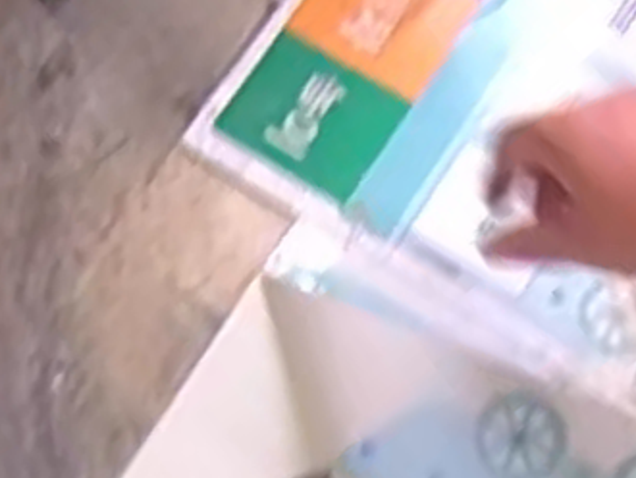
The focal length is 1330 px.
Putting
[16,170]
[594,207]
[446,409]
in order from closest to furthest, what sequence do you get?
[594,207] < [446,409] < [16,170]

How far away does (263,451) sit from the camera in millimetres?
631

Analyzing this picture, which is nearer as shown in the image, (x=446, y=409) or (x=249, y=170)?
(x=446, y=409)

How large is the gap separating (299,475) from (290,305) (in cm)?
8.1

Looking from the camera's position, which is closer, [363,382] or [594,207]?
[594,207]

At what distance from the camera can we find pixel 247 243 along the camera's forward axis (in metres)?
0.670

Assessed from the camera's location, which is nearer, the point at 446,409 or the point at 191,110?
the point at 446,409

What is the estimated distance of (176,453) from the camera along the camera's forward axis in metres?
0.628

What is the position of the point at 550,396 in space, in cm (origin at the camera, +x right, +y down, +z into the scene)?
(10.0, 6.7, 56.8)

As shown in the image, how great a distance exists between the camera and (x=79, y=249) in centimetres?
66.7

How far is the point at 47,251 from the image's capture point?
0.663 meters

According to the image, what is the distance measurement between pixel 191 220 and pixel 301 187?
58 mm

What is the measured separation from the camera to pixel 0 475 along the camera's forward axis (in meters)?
0.584

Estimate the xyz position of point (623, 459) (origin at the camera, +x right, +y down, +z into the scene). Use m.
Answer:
(0.127, 0.092, 0.550)

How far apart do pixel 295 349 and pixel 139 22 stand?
8.21 inches

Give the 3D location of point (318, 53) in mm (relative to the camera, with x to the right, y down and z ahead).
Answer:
(1, -97, 691)

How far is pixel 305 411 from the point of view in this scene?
2.067 feet

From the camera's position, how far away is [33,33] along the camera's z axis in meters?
0.694

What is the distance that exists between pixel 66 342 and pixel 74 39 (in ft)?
0.573

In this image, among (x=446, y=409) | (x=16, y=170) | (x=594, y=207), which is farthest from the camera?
(x=16, y=170)

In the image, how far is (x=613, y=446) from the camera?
553mm

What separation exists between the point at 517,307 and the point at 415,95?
124 millimetres

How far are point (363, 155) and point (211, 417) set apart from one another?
0.155 metres
